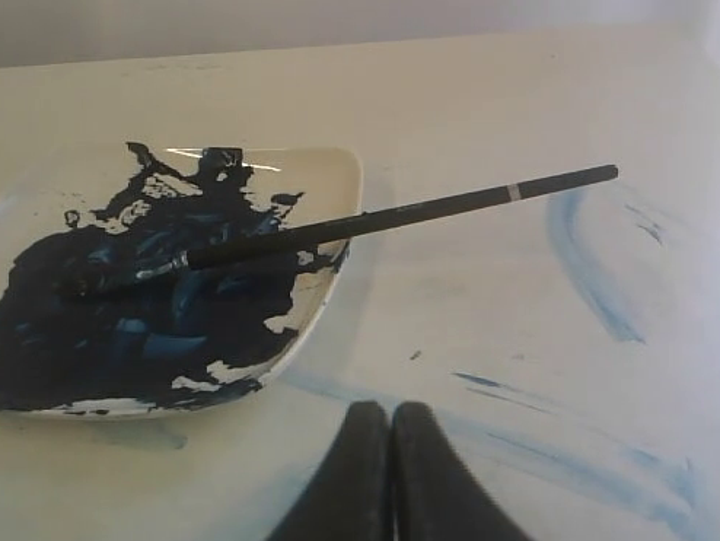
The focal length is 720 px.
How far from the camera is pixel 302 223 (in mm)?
449

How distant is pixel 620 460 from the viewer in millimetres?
296

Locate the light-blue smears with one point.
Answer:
(591, 261)

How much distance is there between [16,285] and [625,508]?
1.130 feet

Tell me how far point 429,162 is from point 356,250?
115 millimetres

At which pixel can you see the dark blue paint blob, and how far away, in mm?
[99,336], 380 mm

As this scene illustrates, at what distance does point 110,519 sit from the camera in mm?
295

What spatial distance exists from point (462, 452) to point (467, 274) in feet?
0.407

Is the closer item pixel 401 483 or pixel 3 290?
pixel 401 483

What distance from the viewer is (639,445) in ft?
0.988

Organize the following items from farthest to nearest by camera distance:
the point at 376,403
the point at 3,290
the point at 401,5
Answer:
the point at 401,5 > the point at 3,290 > the point at 376,403

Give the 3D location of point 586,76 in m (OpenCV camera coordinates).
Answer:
(0.193, -0.165, 0.608)

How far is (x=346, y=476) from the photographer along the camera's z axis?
3.65 inches

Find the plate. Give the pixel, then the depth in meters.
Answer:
(333,169), 0.473 meters

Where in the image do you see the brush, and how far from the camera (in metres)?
(349, 225), 0.397 metres

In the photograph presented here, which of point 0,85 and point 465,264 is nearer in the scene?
point 465,264

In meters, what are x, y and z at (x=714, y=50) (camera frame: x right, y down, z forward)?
(0.387, -0.240, 0.781)

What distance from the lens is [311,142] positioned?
0.553 meters

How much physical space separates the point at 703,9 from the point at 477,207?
1.721ft

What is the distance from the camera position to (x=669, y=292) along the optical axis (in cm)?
37.7

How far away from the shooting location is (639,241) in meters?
0.415
